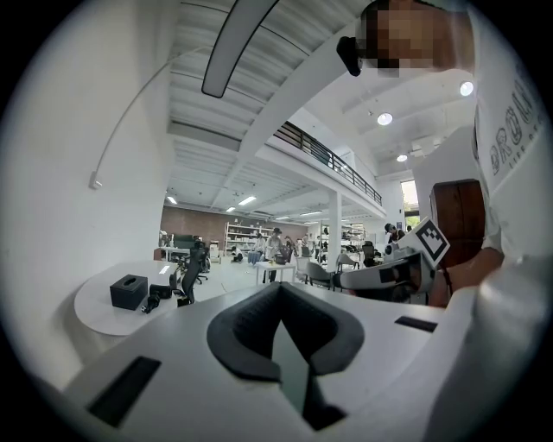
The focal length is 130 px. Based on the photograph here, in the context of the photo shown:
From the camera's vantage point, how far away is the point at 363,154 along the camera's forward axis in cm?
496.3

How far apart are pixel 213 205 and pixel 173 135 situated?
4.313 meters

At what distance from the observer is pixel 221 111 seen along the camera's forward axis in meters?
1.294

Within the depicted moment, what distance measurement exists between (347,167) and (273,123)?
382.1 centimetres

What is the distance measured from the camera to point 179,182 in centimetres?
353.5

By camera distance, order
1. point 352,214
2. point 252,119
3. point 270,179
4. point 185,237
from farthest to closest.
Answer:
point 352,214, point 185,237, point 270,179, point 252,119

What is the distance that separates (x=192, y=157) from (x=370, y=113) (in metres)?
5.759

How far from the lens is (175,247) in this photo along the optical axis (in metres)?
3.510

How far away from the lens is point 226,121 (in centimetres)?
146.0

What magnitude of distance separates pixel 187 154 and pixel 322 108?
4.245 meters

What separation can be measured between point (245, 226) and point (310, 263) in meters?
4.106

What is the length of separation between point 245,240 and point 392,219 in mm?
7475

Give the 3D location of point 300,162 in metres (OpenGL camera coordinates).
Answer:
(0.490, 1.142, -2.410)

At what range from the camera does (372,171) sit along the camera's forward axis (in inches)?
223.73

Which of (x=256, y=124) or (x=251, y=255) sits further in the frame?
(x=251, y=255)

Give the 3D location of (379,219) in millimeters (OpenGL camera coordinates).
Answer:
(5675, 64, -5995)

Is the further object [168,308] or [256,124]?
[256,124]

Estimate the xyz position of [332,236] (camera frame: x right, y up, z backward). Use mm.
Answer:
(1398, -396, -3040)

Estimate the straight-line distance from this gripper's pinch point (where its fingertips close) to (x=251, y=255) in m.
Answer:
5.421

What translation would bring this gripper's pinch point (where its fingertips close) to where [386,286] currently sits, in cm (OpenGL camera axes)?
(14.3, -3.5, -2.4)

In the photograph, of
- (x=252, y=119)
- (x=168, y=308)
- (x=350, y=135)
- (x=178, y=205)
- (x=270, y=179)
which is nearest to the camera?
(x=168, y=308)

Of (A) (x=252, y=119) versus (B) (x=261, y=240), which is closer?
(A) (x=252, y=119)

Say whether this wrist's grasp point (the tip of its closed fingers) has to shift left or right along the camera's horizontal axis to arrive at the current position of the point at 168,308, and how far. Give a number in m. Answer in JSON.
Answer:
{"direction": "left", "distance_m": 0.502}

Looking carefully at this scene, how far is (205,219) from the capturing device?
5.502 meters

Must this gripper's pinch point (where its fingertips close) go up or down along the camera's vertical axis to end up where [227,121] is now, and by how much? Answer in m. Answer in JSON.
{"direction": "up", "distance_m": 1.404}

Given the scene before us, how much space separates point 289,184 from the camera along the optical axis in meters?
3.521

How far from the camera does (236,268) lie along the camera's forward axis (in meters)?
4.722
